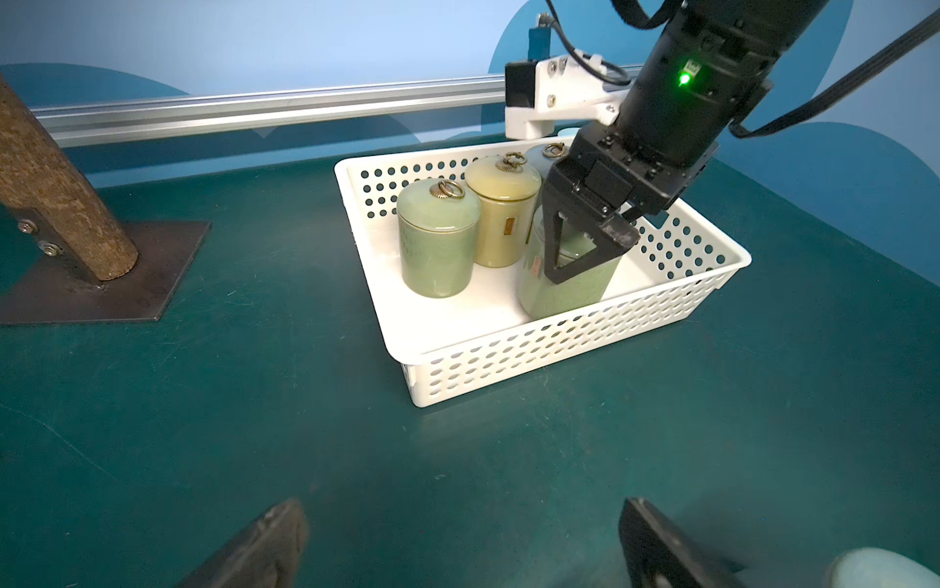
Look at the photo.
the green canister located at (438, 209) depth: 11.3 inches
gripper centering move for the green canister located at (438, 209): left by 0.9 inches and up by 1.5 inches
